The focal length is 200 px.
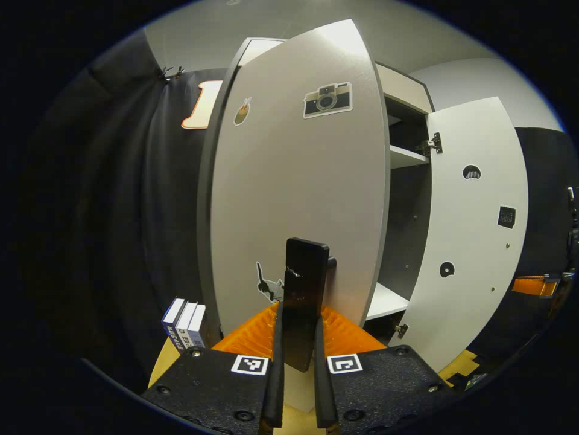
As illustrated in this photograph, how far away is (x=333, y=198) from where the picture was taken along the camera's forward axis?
12.2cm

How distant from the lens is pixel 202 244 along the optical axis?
0.877 ft

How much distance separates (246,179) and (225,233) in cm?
8.4

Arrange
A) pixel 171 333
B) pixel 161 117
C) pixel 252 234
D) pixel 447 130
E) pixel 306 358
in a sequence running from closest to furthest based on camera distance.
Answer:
pixel 306 358 < pixel 252 234 < pixel 447 130 < pixel 171 333 < pixel 161 117

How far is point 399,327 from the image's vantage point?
40.1cm

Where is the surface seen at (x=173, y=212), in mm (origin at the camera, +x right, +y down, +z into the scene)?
(-453, -22, 655)

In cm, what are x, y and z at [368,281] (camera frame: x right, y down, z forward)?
(4.7, 4.4, 10.4)

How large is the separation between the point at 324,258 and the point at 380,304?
45.1cm

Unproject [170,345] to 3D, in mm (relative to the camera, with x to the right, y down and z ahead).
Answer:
(-485, 568, 488)

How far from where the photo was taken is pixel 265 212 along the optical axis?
0.562 feet

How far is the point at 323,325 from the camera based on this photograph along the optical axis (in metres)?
0.10

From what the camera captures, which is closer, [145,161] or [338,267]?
[338,267]

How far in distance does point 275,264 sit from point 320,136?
0.406ft

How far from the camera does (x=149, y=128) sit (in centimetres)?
57.4

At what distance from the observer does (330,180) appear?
4.86 inches

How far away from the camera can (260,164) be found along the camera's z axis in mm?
177

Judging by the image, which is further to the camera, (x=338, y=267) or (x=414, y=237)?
(x=414, y=237)

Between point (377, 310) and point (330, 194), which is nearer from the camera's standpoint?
point (330, 194)

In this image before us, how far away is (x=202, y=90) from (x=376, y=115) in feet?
2.85

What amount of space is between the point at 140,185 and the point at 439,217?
0.98 meters

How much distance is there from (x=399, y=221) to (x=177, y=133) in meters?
0.87

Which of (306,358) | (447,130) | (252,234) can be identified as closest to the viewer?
(306,358)

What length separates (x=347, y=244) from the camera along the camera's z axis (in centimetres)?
11.4
